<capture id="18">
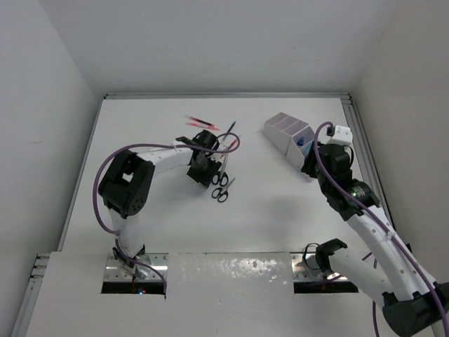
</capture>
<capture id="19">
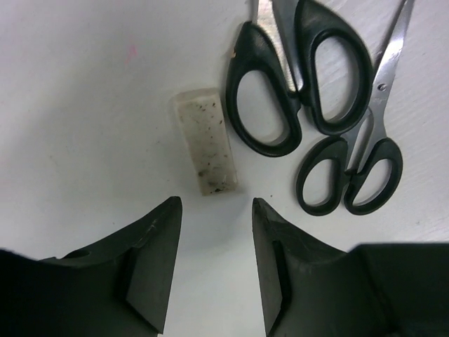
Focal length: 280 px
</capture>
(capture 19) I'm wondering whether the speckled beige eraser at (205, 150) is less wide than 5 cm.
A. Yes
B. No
A
